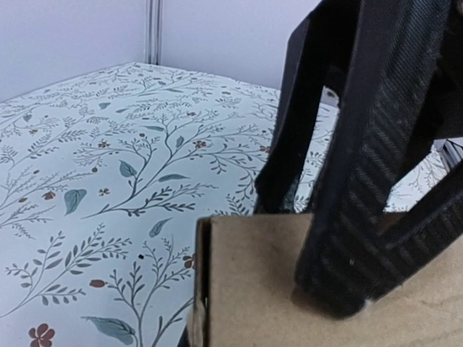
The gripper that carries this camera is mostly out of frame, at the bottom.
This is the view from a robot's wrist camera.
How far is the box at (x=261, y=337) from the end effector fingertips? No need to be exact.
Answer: 6 centimeters
